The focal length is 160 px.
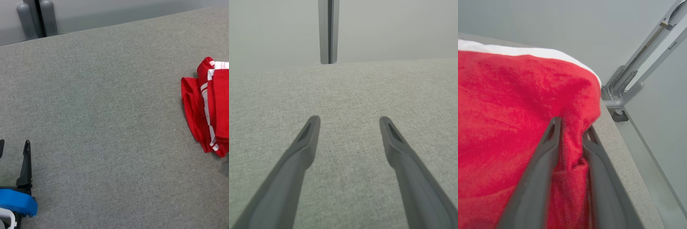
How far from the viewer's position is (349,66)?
0.931 feet

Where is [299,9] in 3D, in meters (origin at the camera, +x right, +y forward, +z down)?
(-0.132, 0.458, -0.315)

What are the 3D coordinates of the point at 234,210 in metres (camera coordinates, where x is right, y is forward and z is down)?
(-0.071, 0.104, 0.063)

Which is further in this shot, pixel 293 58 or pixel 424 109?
pixel 293 58

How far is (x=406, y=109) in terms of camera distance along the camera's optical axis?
0.595 ft

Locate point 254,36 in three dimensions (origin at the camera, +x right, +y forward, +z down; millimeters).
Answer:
(-270, 472, -238)

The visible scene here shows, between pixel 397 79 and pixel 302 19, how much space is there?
0.40 m

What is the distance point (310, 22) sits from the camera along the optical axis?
19.23 inches

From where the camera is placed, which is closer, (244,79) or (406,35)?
(244,79)

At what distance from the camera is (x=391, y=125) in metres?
0.09

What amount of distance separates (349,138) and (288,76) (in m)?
0.16

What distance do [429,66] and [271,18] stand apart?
457mm

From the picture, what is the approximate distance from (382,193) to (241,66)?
0.59m

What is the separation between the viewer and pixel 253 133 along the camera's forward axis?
0.503ft

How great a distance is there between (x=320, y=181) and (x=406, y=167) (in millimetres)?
73

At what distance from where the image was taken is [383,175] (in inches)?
4.78

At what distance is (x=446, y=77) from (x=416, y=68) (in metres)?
0.05

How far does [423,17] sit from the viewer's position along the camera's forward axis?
1.841ft

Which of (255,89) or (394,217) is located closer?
(394,217)

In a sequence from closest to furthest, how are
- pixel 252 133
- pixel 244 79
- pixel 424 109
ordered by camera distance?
pixel 252 133 → pixel 424 109 → pixel 244 79

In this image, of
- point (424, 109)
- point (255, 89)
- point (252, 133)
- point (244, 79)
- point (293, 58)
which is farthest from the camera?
point (293, 58)

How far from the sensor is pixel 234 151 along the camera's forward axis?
13.7 cm

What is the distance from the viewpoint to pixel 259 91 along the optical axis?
211 mm
